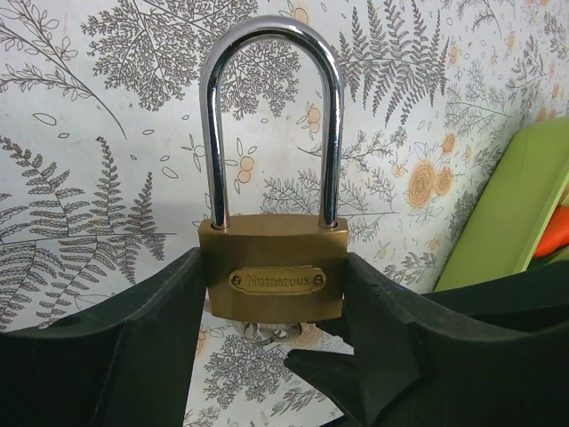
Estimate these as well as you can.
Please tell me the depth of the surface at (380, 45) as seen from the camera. It's about 25.8 centimetres away.
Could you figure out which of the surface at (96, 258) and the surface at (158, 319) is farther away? Probably the surface at (96, 258).
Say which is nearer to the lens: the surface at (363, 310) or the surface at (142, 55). The surface at (363, 310) sits closer.
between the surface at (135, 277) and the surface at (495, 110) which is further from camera The surface at (495, 110), by depth.
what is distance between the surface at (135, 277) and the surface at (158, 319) The distance is about 10.7 centimetres.
